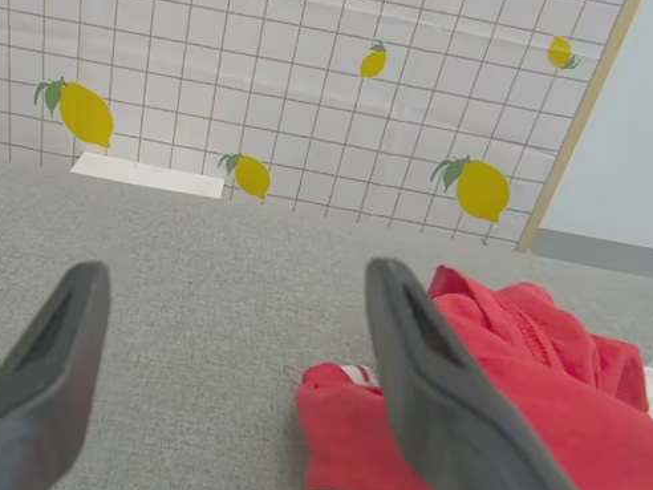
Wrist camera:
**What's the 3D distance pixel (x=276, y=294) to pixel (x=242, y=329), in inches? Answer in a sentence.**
The distance separating pixel (x=276, y=294) and pixel (x=242, y=329) is roughly 1.6 inches.

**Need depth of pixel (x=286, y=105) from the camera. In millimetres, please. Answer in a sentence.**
The distance from the camera to pixel (x=286, y=105) is 912 millimetres.

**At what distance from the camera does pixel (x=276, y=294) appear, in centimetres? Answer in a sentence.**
The depth of pixel (x=276, y=294) is 34.8 centimetres.

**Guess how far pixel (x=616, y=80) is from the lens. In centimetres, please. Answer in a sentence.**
From the lens, pixel (x=616, y=80) is about 111.9 centimetres away.

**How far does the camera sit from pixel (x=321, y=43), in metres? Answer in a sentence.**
The camera is separated from pixel (x=321, y=43) by 0.873 metres.

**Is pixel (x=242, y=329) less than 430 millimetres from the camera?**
Yes

